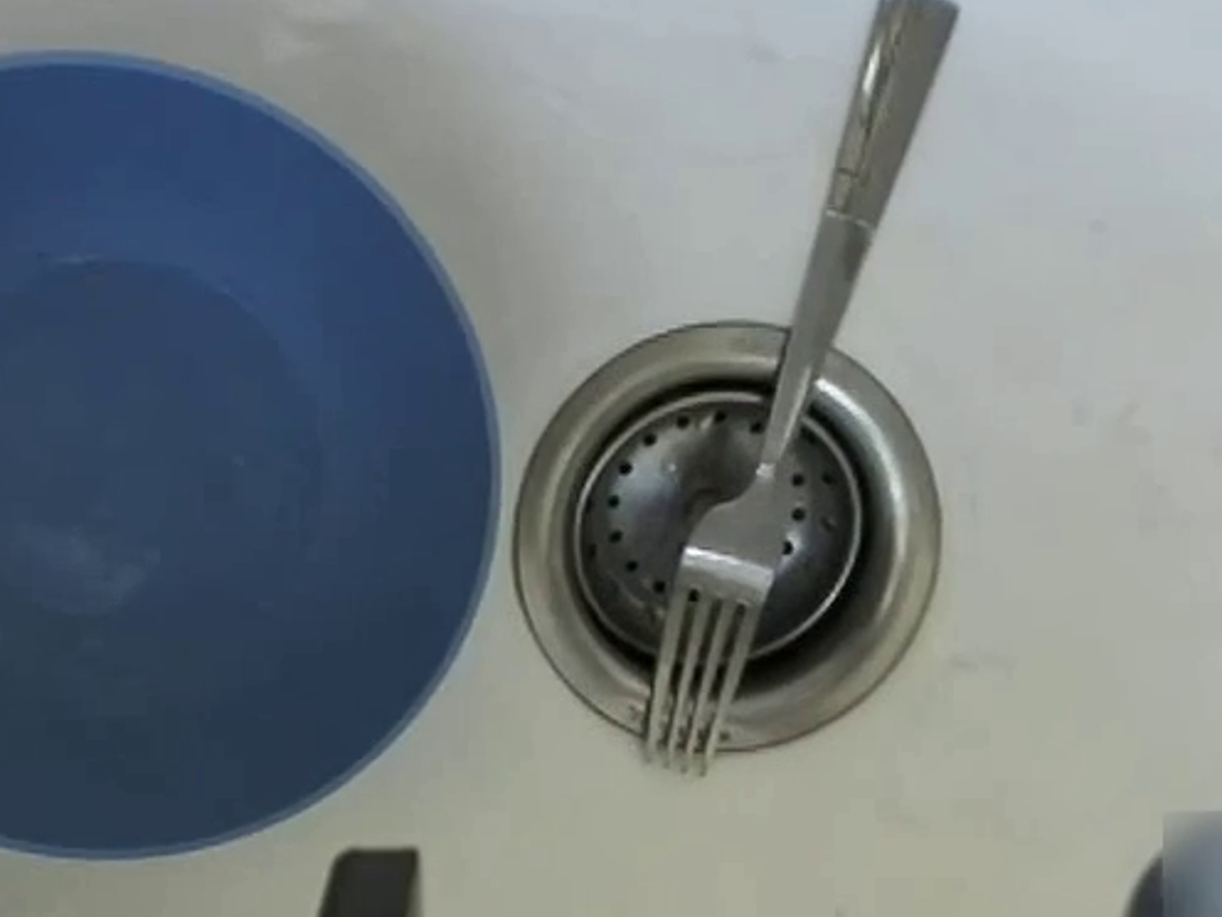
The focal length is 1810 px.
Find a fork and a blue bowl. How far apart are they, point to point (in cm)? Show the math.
Fork: at (740, 536), depth ≈ 48.5 cm
Blue bowl: at (82, 462), depth ≈ 44.5 cm
Offset across the image ≈ 16.6 cm
Depth offset = 48.5 - 44.5 = 4.0 cm
Straight-line distance = sqrt(offset across the image^2 + depth offset^2) = sqrt(16.6^2 + 4.0^2) = 17.1 cm
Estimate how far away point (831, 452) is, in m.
0.479
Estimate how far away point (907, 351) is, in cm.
47.0
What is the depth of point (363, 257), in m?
0.401
